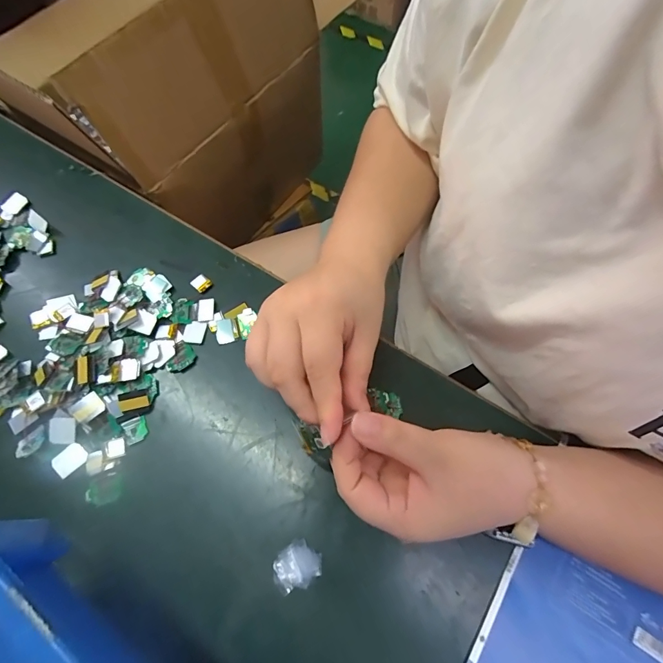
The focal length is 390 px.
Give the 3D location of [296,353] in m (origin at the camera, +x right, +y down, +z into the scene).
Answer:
(-0.021, 0.013, 0.232)

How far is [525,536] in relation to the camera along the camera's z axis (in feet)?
0.75

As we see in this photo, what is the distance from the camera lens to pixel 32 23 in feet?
2.01

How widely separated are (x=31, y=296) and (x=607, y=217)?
17.49 inches

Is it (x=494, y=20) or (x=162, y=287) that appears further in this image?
(x=162, y=287)

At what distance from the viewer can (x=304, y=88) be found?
0.62 meters

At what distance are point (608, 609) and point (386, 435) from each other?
0.21m

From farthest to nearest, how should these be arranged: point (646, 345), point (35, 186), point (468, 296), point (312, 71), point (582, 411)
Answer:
point (312, 71) → point (35, 186) → point (468, 296) → point (582, 411) → point (646, 345)

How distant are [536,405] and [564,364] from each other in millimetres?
66

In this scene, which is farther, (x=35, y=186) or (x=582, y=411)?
(x=35, y=186)

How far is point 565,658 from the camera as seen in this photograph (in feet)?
0.83

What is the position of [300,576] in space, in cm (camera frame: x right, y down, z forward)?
(-2.1, 16.5, 26.6)

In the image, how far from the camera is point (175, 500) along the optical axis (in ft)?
0.97

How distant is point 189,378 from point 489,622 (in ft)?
0.92

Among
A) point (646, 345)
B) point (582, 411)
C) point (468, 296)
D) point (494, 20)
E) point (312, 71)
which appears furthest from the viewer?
point (312, 71)

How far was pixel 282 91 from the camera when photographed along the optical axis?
1.889ft

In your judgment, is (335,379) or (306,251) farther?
(306,251)

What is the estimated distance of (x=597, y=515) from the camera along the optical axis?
22.6 centimetres

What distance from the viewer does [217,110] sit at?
502mm

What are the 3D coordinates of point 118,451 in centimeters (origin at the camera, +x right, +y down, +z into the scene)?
(-16.2, 9.1, 30.0)

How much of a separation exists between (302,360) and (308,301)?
1.40 inches

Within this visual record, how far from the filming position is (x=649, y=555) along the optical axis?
228mm

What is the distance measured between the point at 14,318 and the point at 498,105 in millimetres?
417
